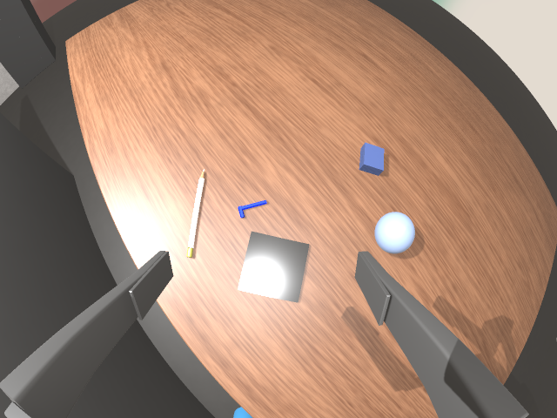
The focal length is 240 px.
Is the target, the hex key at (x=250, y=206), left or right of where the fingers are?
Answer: For the hex key at (x=250, y=206), it's left.
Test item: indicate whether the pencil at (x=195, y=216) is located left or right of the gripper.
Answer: The answer is left.
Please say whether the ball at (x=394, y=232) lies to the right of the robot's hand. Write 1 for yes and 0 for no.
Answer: 1
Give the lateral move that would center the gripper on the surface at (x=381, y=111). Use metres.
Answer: For the surface at (x=381, y=111): 0.203 m right.
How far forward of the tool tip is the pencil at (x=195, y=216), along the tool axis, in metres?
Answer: About 0.182 m, forward only.
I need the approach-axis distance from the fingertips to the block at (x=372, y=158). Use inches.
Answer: The block at (x=372, y=158): 9.7 in.
